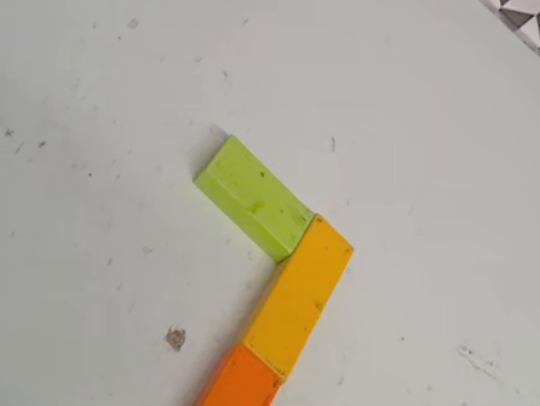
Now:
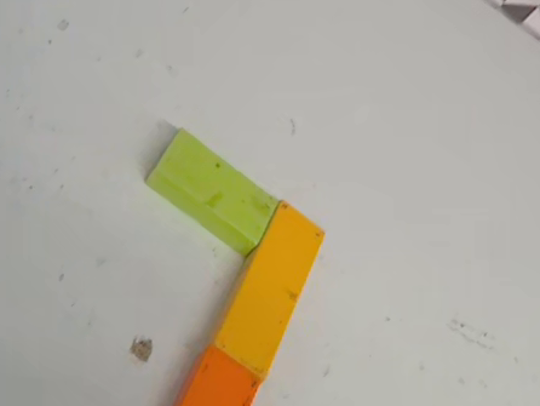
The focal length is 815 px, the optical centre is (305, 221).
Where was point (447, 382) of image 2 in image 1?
[451, 405]
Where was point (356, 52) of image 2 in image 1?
[398, 79]
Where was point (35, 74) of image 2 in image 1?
[102, 67]
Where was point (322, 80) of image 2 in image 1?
[364, 103]
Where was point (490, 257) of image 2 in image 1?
[504, 291]
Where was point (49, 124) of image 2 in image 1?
[110, 116]
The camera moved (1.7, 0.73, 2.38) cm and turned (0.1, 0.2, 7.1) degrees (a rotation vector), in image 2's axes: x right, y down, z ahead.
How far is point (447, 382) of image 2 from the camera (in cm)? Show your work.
Match in image 1: (451, 405)
Lens distortion: small, but non-square pixels can throw off triangulation
Estimated depth ≈ 45.5 cm
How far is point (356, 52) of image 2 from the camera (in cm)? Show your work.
Match in image 1: (398, 79)
Lens distortion: small, but non-square pixels can throw off triangulation
Estimated depth ≈ 53.4 cm
